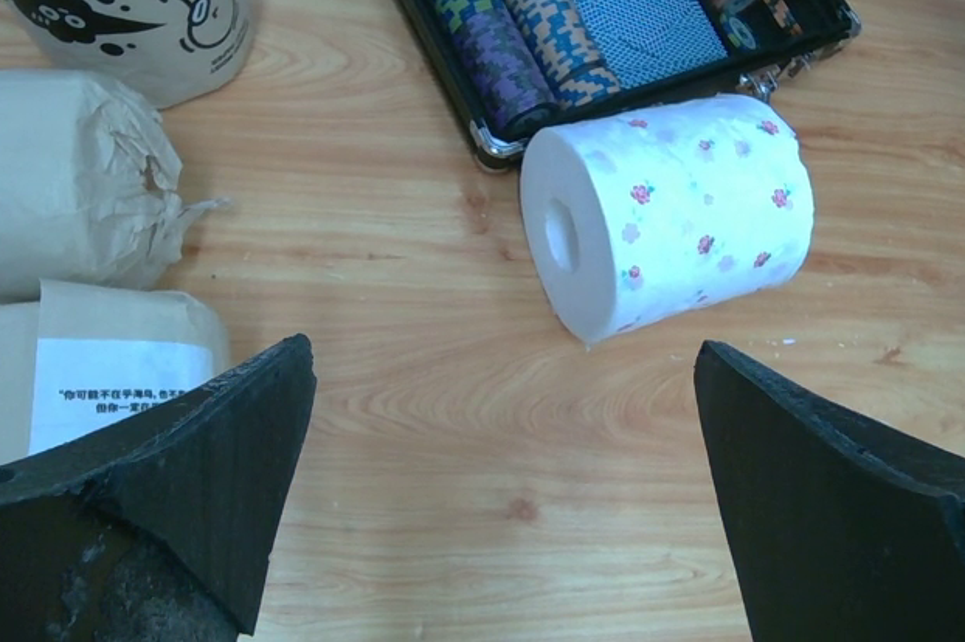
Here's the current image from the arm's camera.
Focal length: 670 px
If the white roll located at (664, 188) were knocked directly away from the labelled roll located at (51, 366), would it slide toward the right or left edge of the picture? Right.
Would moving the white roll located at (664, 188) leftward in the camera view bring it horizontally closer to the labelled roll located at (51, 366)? Yes.
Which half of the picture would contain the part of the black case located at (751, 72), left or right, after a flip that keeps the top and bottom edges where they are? Left.
